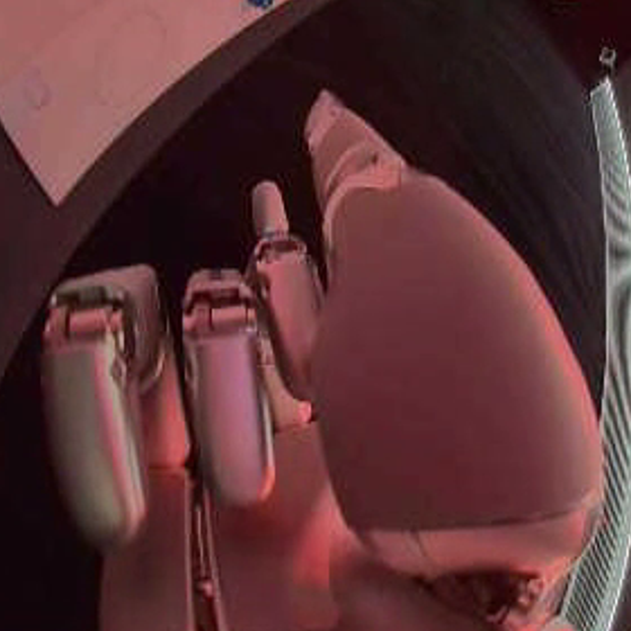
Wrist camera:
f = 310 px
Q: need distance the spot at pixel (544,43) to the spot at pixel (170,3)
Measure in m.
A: Approximately 2.410 metres
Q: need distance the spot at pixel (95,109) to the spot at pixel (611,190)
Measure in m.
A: Approximately 2.361 metres
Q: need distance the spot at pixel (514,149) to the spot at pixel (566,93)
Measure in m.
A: Approximately 1.129 metres
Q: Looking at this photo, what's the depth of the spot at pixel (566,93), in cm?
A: Approximately 131.1 centimetres
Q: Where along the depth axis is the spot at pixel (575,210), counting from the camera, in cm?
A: Approximately 109.4 centimetres
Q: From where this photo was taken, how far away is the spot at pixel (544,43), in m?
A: Approximately 1.317 metres
